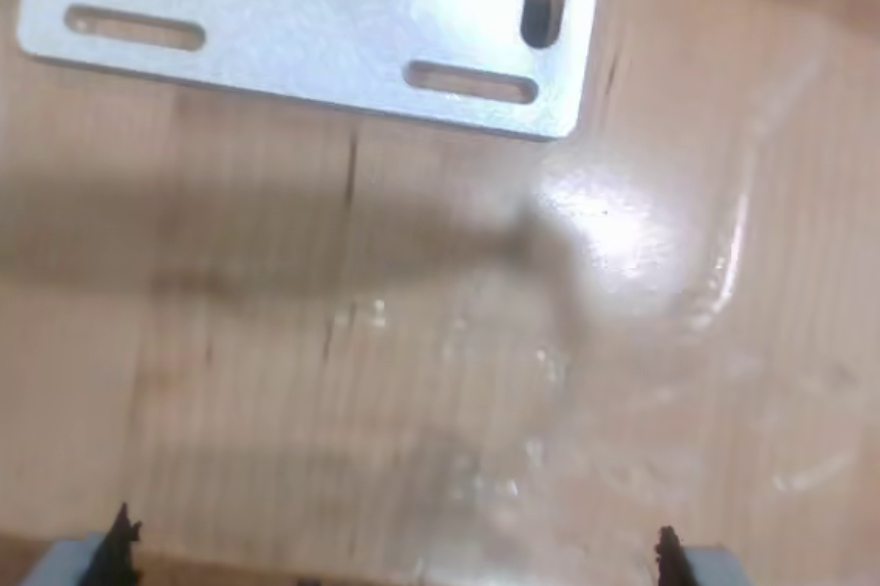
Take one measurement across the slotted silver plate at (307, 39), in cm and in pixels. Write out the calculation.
Physical size ≈ 12.2 cm
Edges: (17, 42), (589, 42)
Size in the image = 589 - 17 = 572 px
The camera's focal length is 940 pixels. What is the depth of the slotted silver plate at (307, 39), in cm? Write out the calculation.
Depth = focal length * physical size / size in the image = 940 * 12.2 / 572 = 20.0 cm
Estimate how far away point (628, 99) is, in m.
0.212
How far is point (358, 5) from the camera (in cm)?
20.5
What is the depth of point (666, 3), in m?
0.211
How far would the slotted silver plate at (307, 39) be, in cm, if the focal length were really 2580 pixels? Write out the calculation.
Depth = focal length * physical size / size in the image = 2580 * 12.2 / 572 = 55.0 cm
